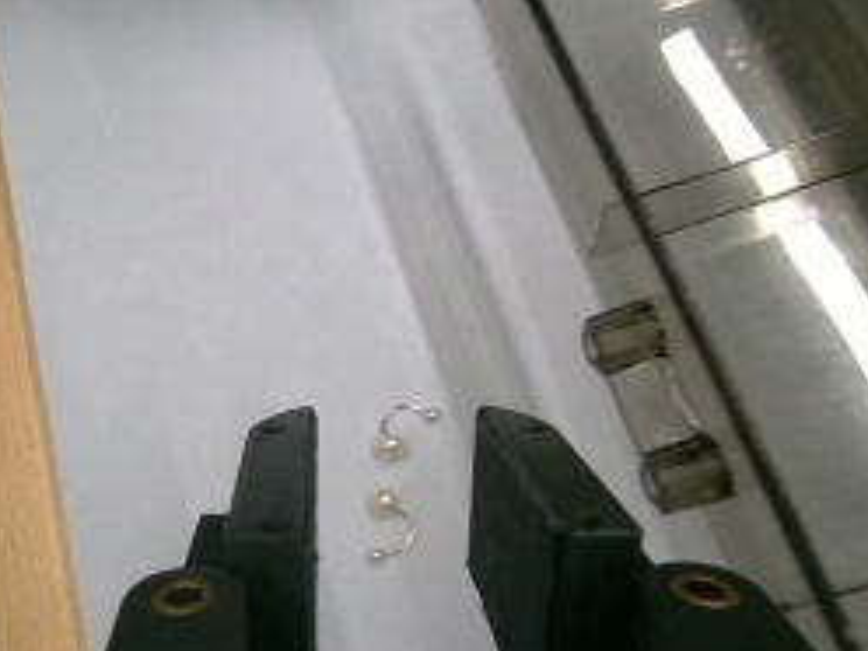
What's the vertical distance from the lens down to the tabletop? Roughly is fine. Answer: Around 167 mm.
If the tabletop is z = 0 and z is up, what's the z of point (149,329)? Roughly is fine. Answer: Around 0 mm.
